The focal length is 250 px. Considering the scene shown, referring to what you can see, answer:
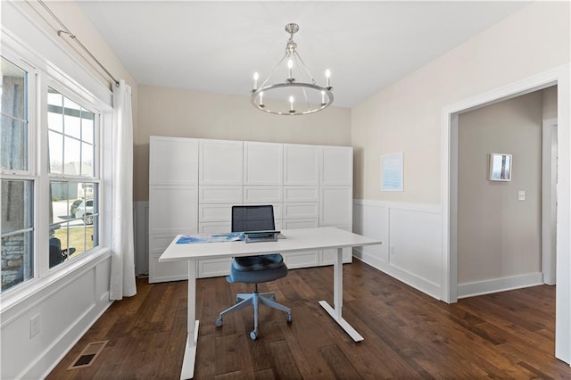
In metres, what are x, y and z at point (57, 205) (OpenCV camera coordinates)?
(-1.82, 0.12, 2.00)

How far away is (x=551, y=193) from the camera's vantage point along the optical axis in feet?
10.3

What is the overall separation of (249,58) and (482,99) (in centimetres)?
239

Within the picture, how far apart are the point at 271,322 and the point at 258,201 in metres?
1.78

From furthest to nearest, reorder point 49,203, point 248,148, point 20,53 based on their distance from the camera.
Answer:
point 248,148
point 49,203
point 20,53

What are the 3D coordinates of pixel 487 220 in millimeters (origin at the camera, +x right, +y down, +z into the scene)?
(2401, 366, 2961)

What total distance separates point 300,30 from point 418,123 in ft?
6.00

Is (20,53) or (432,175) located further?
(432,175)

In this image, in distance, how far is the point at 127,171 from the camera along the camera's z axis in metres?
2.79

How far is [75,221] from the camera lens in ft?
7.30

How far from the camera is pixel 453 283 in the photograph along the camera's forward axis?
2.69 meters

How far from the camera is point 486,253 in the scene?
2.94 meters

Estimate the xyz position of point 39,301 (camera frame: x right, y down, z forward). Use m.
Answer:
(-1.56, 0.71, 1.59)

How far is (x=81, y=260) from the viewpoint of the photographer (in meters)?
2.20

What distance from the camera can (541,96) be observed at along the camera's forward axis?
10.3 feet

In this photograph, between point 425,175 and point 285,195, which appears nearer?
point 425,175

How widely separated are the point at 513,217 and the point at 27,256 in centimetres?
471

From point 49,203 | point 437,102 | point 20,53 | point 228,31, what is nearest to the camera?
point 20,53

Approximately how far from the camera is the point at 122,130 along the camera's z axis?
269 cm

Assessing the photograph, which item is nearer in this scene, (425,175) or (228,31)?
(228,31)

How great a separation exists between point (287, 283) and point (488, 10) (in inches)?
133

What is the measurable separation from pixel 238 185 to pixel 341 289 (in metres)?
2.01

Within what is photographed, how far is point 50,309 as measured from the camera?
1711mm
